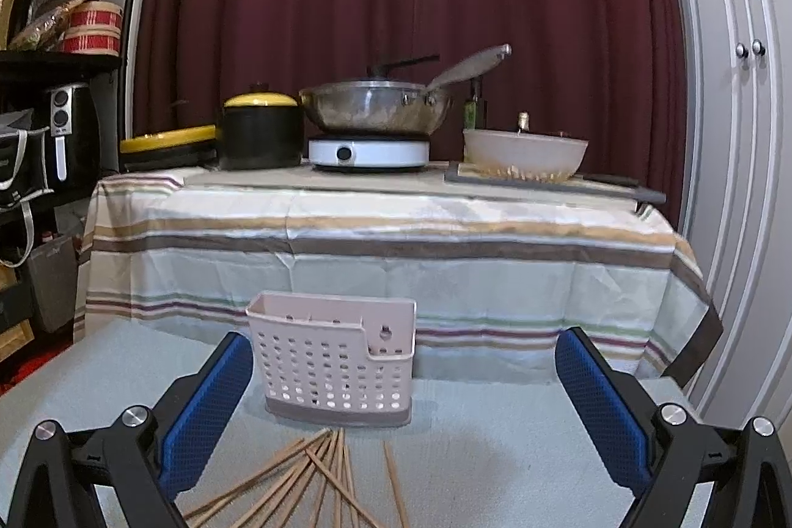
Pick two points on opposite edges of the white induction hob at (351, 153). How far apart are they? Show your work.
Physical size ≈ 24.0 cm
Endpoints: (308, 153), (429, 154)
Apparent size = √((429 − 308)² + (154 − 153)²) = 121 px
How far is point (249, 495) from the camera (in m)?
0.28
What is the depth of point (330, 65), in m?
1.03
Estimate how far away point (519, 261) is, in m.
0.54
